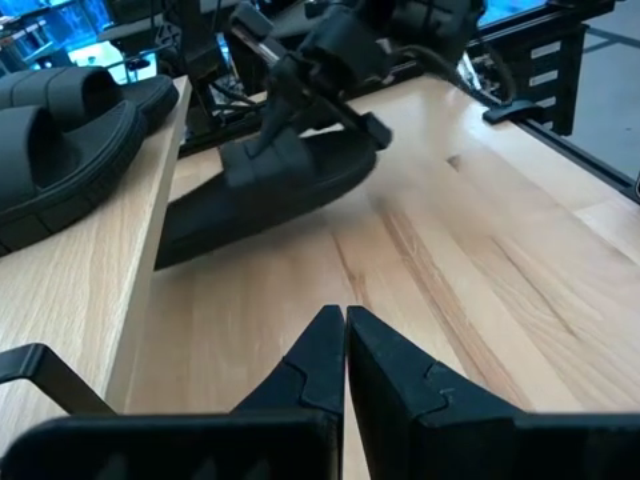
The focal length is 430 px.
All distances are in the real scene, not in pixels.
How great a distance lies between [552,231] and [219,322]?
276mm

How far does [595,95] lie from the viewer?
2.297 metres

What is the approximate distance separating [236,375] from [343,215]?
0.628 feet

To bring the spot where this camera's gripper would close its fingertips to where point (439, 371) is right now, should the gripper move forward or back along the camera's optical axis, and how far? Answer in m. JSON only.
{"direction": "back", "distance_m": 0.039}

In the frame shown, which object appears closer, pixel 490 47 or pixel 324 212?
pixel 324 212

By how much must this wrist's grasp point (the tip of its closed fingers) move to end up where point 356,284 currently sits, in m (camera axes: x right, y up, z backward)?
(0.024, -0.016, -0.242)

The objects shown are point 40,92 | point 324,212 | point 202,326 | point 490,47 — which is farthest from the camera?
point 490,47

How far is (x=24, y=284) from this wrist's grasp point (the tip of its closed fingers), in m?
0.170

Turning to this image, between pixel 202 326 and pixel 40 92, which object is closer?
pixel 40 92

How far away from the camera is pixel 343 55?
0.350 meters

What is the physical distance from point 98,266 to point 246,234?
222 millimetres

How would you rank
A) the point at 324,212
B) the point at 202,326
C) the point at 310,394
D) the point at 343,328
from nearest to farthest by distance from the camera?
1. the point at 310,394
2. the point at 343,328
3. the point at 202,326
4. the point at 324,212

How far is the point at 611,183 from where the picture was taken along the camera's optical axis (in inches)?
14.51

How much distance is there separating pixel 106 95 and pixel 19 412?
0.250 metres

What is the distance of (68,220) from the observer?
232mm

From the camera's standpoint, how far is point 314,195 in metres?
0.402

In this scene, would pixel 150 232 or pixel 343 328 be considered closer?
pixel 343 328

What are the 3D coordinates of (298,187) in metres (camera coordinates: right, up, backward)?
(-0.021, 0.048, -0.398)

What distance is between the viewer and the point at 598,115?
2138mm

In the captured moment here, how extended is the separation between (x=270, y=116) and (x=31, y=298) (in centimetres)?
26.6

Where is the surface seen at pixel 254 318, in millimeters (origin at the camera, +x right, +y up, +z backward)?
(-54, -64, -352)

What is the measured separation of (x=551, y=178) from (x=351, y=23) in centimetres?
22.2

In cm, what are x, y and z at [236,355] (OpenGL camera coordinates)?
(-6.4, -8.8, -32.5)

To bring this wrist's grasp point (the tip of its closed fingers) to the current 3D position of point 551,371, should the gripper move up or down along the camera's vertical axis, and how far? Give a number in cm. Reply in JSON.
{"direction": "down", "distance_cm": 5.6}

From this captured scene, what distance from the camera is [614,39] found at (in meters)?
2.790

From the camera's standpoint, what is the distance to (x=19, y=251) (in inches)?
8.97

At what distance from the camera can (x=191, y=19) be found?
0.553m
